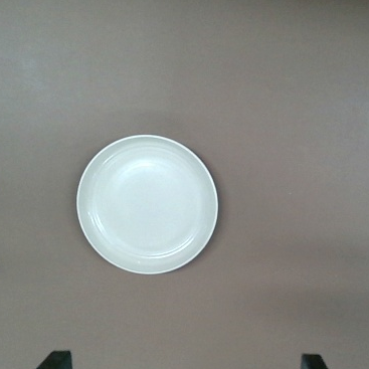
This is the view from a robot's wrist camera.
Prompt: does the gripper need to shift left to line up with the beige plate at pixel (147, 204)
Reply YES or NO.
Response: YES

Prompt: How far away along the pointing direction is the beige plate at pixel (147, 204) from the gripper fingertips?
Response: around 41.3cm

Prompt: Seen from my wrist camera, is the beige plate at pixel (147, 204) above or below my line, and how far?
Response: up: 3.6cm

